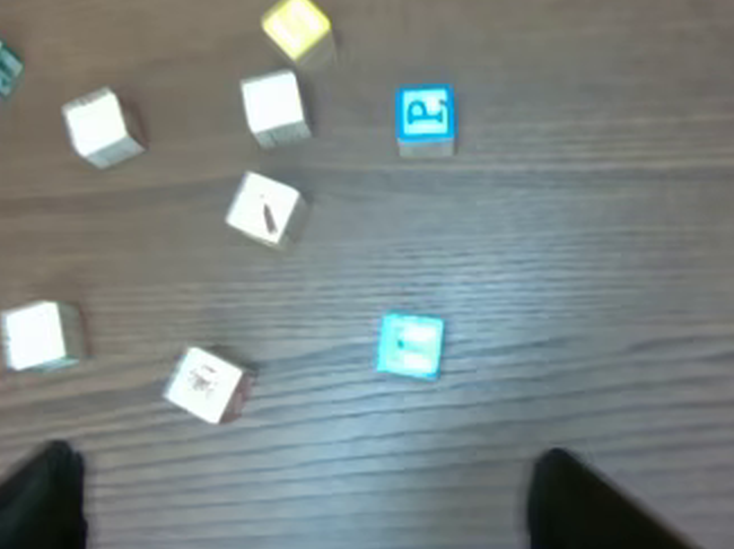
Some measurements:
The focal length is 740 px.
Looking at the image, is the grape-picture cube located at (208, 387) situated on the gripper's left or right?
For the grape-picture cube located at (208, 387), it's left.
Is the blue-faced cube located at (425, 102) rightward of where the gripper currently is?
Yes
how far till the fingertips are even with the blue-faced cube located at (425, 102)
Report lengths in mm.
307 mm ahead.
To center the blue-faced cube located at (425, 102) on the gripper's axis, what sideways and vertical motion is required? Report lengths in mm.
It's 51 mm right and 36 mm down in the gripper's frame.
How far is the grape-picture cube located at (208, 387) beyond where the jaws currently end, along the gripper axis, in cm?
Something like 23.0 cm.
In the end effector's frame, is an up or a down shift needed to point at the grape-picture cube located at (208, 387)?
Go down.
